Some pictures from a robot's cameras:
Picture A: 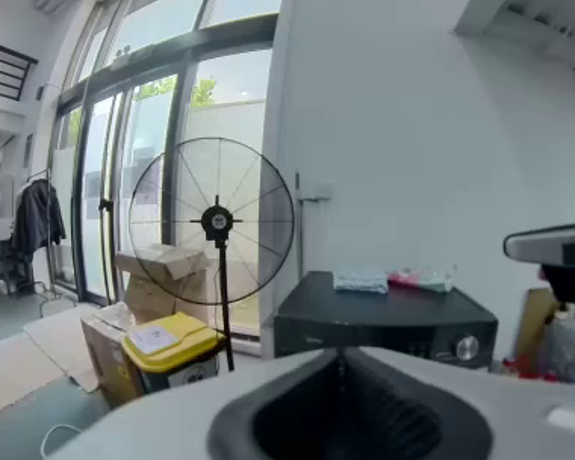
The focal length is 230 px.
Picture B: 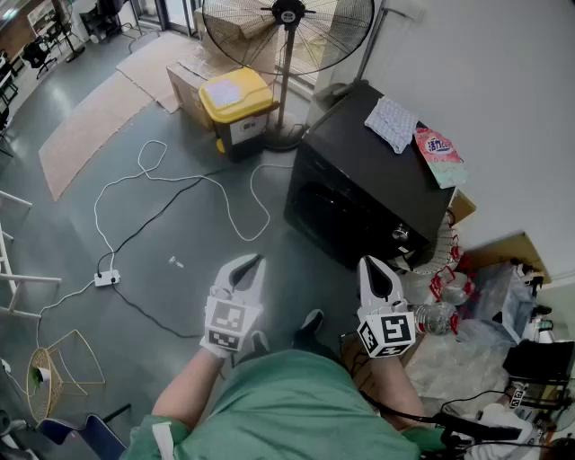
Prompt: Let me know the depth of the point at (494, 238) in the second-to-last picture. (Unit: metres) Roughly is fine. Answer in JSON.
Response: {"estimate_m": 0.95}

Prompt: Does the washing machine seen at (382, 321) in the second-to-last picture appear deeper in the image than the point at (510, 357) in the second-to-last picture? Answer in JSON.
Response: {"estimate": false}

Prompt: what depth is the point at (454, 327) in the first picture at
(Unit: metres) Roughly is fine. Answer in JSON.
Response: {"estimate_m": 0.41}

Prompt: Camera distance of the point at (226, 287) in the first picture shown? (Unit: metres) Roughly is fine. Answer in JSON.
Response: {"estimate_m": 1.19}

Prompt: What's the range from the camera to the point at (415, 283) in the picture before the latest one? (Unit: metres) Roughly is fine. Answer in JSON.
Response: {"estimate_m": 0.69}

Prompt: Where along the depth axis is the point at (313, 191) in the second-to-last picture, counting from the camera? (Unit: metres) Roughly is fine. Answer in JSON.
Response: {"estimate_m": 1.23}

